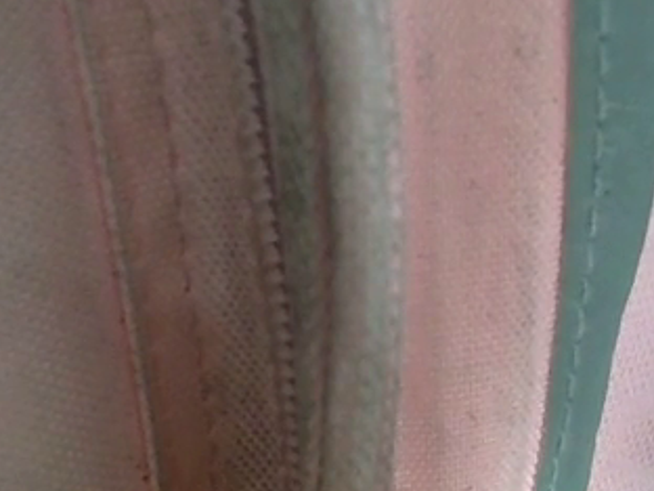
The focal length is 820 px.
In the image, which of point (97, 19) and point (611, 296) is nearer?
point (97, 19)

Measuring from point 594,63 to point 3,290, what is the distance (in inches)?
2.67

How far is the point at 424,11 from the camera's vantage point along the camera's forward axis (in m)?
0.079

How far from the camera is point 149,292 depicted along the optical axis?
0.233 ft

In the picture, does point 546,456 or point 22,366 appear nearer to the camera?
point 22,366

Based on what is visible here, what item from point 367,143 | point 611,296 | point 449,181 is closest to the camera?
point 367,143

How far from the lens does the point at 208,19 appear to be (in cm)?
6.4

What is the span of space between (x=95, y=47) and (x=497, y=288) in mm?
51

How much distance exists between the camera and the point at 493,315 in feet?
0.307

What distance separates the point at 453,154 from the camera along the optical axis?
0.085 metres

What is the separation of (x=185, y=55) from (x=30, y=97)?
0.48 inches

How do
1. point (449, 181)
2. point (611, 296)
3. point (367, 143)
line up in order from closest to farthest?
point (367, 143) < point (449, 181) < point (611, 296)

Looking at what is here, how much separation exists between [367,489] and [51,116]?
0.126 feet

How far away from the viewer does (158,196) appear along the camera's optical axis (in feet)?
0.226

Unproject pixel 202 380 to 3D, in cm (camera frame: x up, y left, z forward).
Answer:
(-1.2, 1.1, 7.4)

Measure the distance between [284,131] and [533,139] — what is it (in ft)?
0.124

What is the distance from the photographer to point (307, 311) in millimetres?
68

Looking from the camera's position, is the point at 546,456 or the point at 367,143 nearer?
the point at 367,143

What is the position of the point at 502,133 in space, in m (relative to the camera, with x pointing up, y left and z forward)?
(0.012, -0.019, 0.089)

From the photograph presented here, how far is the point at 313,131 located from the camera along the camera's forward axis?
6.3 centimetres

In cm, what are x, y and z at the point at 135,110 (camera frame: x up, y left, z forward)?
(1.1, 1.5, 6.6)

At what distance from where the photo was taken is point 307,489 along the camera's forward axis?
67 mm
